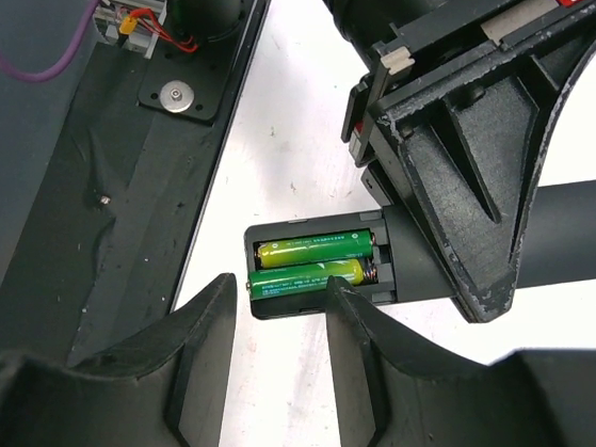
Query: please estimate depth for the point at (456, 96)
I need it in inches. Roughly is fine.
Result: 6 in
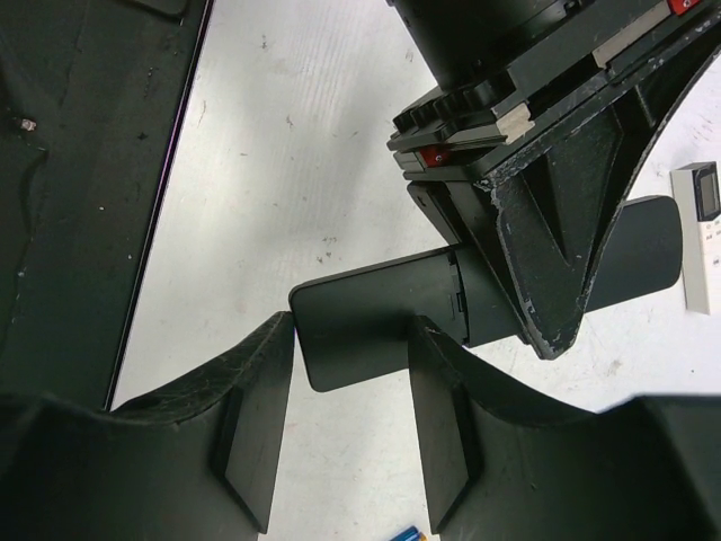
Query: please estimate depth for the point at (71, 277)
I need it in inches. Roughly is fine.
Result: 11 in
